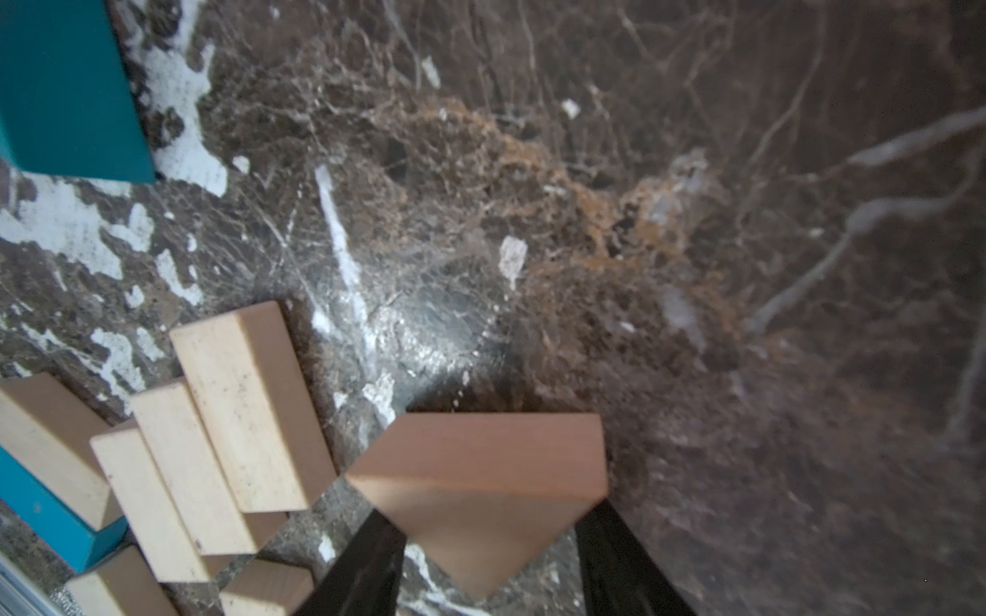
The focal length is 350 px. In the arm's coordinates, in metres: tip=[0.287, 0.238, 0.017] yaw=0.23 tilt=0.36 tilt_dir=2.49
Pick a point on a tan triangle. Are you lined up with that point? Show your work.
Tan triangle: pixel (480, 475)
Where the gripper would land: (491, 506)
Offset right in the image ≈ 0.002 m
Offset up in the image ≈ 0.022 m
Image right, in the arm's axes = (cos(yaw), sin(yaw)) = (cos(0.23), sin(0.23)) = (0.974, 0.228)
Image up, in the arm's axes = (-sin(yaw), cos(yaw)) = (-0.228, 0.974)
Move = offset right × image right + offset up × image up = 0.002 × (0.974, 0.228) + 0.022 × (-0.228, 0.974) = (-0.003, 0.022) m
New position = tip + move = (0.287, 0.238) + (-0.003, 0.022) = (0.284, 0.260) m
Distance to move = √((-0.003)² + 0.022²) = 0.022 m
Lined up (within 0.02 m)? 0.022 ≥ 0.02, so no
